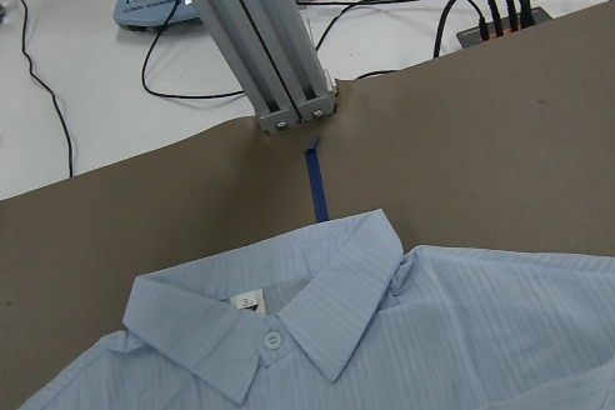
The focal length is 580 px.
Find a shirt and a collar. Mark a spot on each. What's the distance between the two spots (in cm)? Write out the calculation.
Shirt: at (216, 403), depth ≈ 38.9 cm
Collar: at (180, 314), depth ≈ 42.6 cm
Difference across the image ≈ 6.3 cm
Depth difference = 42.6 − 38.9 = 3.7 cm
Distance = √(difference across the image² + depth difference²) = √(6.3² + 3.7²) = 7.3 cm
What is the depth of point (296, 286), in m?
0.419
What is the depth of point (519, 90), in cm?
45.3
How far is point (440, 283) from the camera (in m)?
0.389
